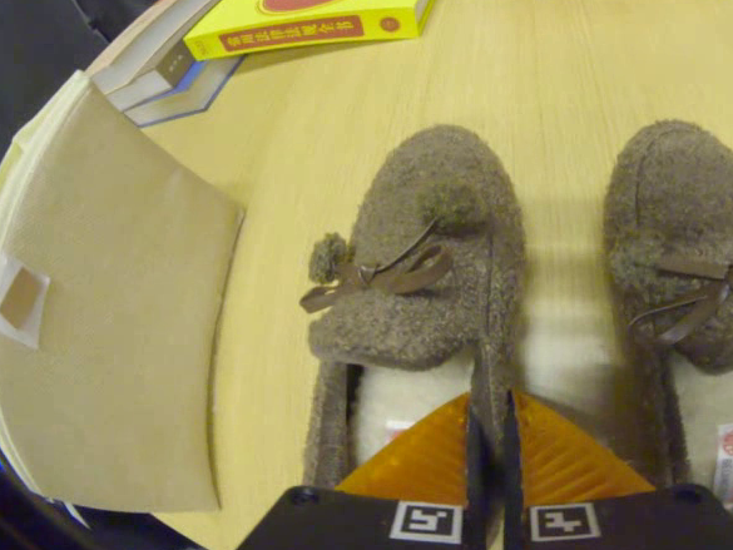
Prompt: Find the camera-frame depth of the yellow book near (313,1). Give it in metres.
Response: 0.314 metres.

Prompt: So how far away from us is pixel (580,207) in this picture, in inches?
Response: 7.4 inches.

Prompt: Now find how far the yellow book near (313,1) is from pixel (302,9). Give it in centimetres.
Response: 1.7 centimetres.

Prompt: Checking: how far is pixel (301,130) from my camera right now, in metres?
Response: 0.300 metres.

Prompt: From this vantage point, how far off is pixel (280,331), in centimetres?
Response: 23.2 centimetres.

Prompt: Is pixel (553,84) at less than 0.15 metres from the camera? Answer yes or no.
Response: No.

